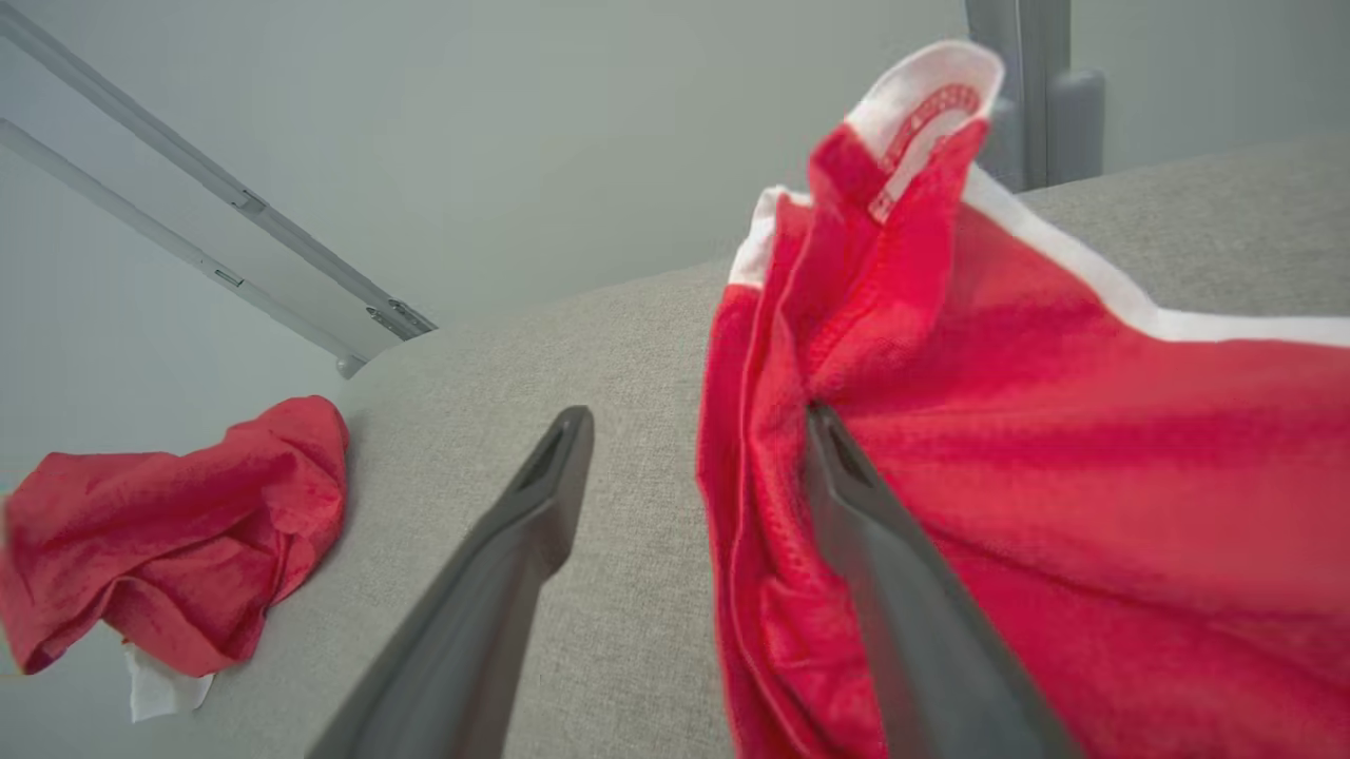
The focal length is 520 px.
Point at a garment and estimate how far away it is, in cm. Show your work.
Pixel: (161, 544)
Edge pixels: (157, 453), (207, 672)
Span in pixels = sqrt((207 - 157)^2 + (672 - 453)^2) = 225 px
Real span: about 13.7 cm
Distance = focal length * real span / span in pixels = 520 * 13.7 / 225 = 31.7 cm
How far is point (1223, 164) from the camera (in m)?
0.19
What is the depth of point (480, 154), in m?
0.64
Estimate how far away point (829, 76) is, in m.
0.47
